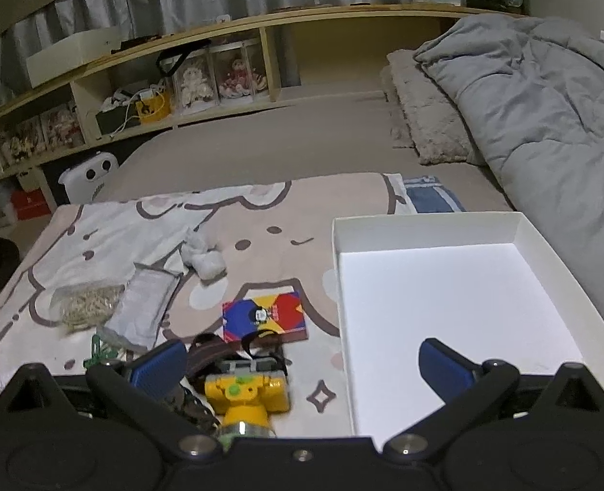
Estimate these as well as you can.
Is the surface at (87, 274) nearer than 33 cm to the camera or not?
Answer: No.
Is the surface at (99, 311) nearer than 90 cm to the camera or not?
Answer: Yes.
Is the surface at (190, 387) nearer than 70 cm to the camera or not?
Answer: Yes.
